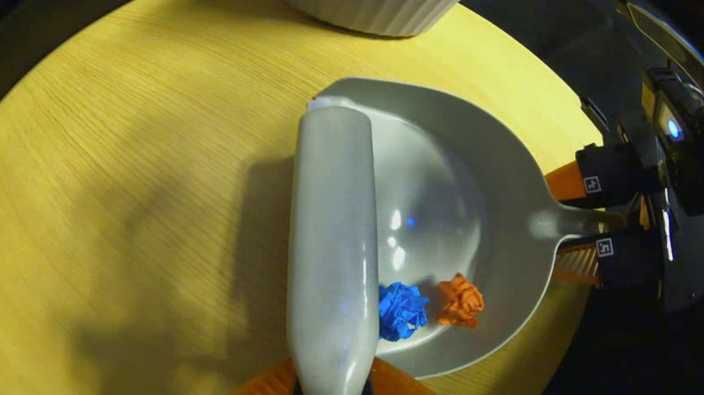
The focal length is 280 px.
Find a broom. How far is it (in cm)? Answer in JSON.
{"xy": [333, 244], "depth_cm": 11.2}
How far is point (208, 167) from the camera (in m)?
0.174
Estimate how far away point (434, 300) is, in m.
0.177
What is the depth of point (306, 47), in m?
0.206
